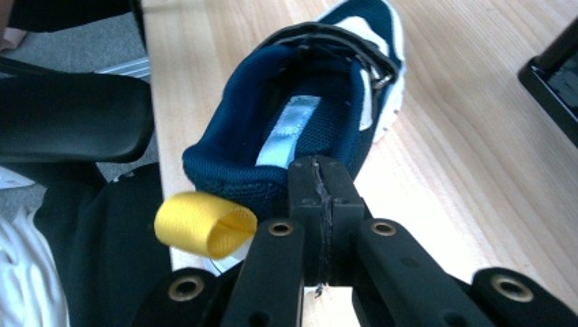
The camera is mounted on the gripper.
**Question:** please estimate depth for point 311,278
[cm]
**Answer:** The depth is 8.0 centimeters.

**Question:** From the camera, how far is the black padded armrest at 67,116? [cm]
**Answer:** Close to 26.8 centimeters.

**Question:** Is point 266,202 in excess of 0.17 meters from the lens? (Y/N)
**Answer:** N.

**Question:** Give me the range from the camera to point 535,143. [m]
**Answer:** Roughly 0.205 meters from the viewpoint.

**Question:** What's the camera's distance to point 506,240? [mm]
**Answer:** About 180 millimeters.

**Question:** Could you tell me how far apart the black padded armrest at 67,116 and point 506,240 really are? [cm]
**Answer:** ~35.8 centimeters

